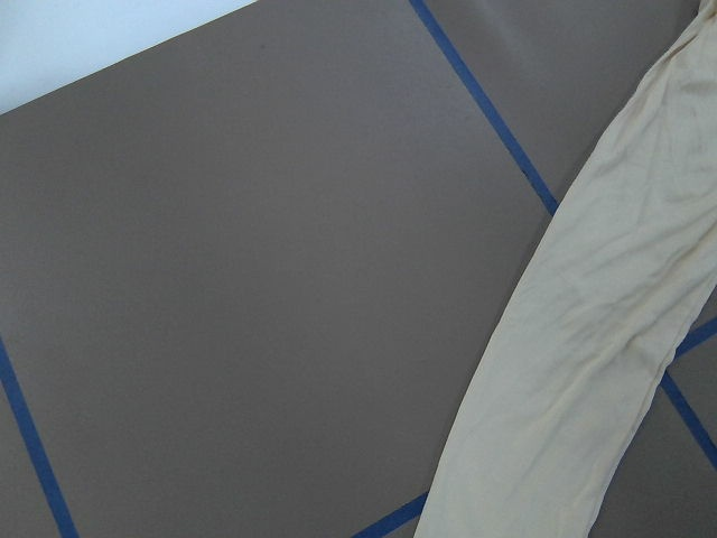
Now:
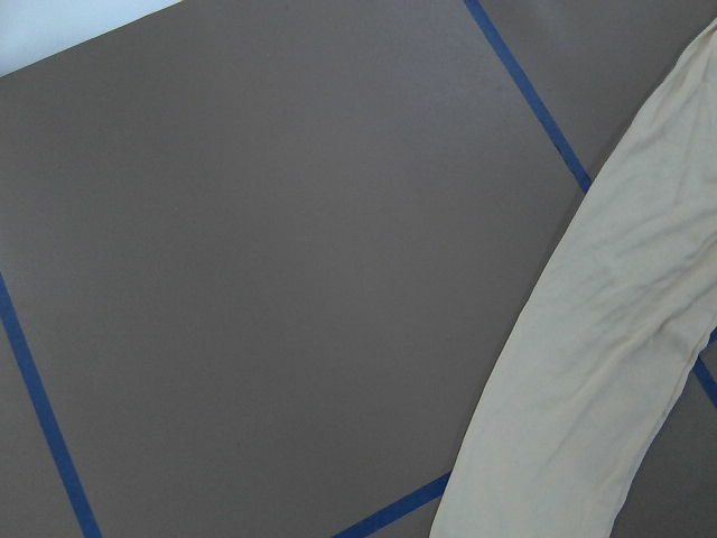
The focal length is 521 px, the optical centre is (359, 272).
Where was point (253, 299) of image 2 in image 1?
[234, 328]
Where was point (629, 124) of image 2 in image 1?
[592, 149]
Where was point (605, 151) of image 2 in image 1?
[570, 175]
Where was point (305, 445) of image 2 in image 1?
[286, 469]
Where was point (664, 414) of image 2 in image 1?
[634, 428]
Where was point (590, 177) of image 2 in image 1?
[556, 200]
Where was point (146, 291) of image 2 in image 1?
[129, 323]
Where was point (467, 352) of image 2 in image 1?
[442, 373]
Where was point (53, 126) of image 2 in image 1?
[38, 164]
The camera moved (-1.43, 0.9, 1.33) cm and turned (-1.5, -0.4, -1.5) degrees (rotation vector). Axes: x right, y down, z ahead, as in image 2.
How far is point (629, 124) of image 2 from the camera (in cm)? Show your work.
In image 1: (592, 149)
Lens distortion: small
Corrected for the turn = (592, 149) rotated by (1.5, 0.4, 1.5) degrees = (601, 140)
Disparity in x = 601 − 629 = -28 px
Pixels from centre = 601 − 359 = 242 px
Depth = (focal length × move right − pixels from centre × move ahead) ÷ disparity = (521 × (-1.43) − 242 × 1.33) ÷ (-28) = (-745.03 − 321.86) ÷ (-28) = -1066.89 ÷ (-28) = 38.1 cm
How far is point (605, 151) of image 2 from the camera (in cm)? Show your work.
In image 1: (570, 175)
Lens distortion: small
Corrected for the turn = (570, 175) rotated by (1.5, 0.4, 1.5) degrees = (578, 166)
Disparity in x = 578 − 605 = -27 px
Pixels from centre = 578 − 359 = 219 px
Depth = (focal length × move right − pixels from centre × move ahead) ÷ disparity = (521 × (-1.43) − 219 × 1.33) ÷ (-27) = (-745.03 − 291.27) ÷ (-27) = -1036.3 ÷ (-27) = 38.4 cm
